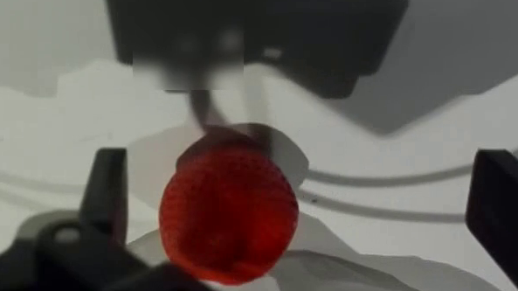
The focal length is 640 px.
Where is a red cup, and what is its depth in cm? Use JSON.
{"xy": [229, 214], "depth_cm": 19.3}
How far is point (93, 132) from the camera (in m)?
0.22
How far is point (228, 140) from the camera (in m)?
0.22
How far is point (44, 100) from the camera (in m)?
0.21
